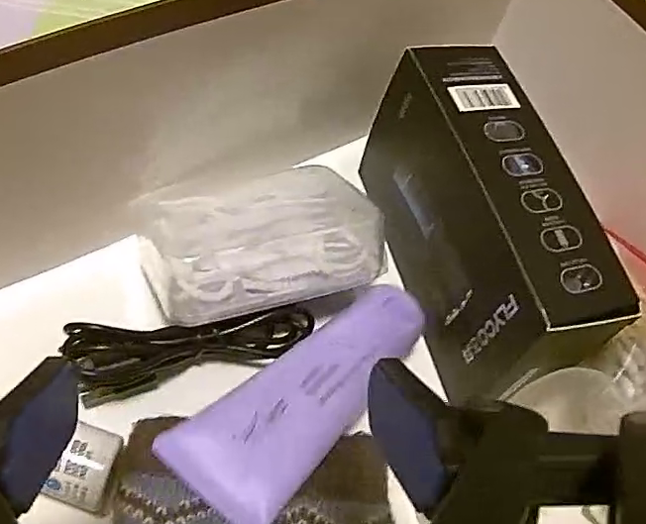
Query: I want to know how far the spot at pixel (117, 474) is from the camera. (in centimeters) Leave out the unit.
Result: 21.9
Query: Please determine whether the spot at pixel (87, 111) is closer to the camera than the spot at pixel (179, 325).
Result: Yes.
Query: How far from the spot at pixel (87, 111) is the spot at pixel (179, 325), in centimeters? Leave out the unit.
Result: 8.0
Query: Is the camera more than 52 centimetres away from the spot at pixel (391, 171)?
Result: No.
Query: closest to cam between the spot at pixel (33, 122) and the spot at pixel (53, 208)?
Result: spot at pixel (33, 122)
Query: Distance of the spot at pixel (117, 474) relative to the spot at pixel (53, 208), in centimeters? Leave out the unit.
Result: 9.3
